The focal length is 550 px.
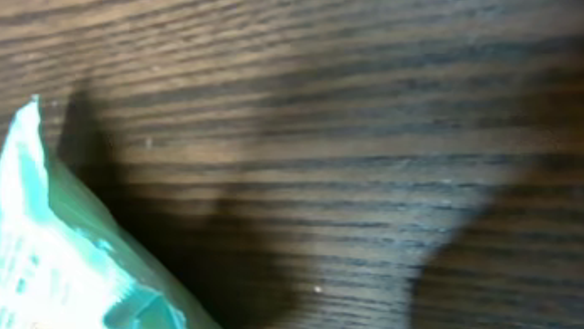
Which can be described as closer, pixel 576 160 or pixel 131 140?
pixel 576 160

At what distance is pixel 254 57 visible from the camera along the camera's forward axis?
0.093 metres

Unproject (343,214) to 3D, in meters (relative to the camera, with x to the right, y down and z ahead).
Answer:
(0.009, 0.009, 0.100)

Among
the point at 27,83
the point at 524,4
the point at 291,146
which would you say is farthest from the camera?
the point at 27,83

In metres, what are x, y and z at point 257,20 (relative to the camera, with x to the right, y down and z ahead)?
(-0.006, -0.023, 0.090)

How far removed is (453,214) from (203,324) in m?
0.052

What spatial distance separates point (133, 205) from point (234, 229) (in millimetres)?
26

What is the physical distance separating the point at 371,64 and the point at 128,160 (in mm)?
58

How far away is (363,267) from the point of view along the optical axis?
0.103 m

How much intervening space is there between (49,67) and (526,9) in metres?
0.091

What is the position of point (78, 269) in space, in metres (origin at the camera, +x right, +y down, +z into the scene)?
(-0.041, 0.020, 0.099)

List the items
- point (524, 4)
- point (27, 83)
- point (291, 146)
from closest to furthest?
1. point (524, 4)
2. point (291, 146)
3. point (27, 83)

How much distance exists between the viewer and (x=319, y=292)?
110 millimetres

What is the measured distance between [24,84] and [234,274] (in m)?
0.064

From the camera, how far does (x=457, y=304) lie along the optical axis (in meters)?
0.098

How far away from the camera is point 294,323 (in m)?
0.116

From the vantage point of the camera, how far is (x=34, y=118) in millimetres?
100

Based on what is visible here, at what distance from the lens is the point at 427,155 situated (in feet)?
0.291

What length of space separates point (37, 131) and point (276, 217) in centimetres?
4.9

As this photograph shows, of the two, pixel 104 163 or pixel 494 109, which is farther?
pixel 104 163

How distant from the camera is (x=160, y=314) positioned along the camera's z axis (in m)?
0.099

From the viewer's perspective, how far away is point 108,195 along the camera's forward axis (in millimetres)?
122

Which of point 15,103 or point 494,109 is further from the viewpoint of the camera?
point 15,103
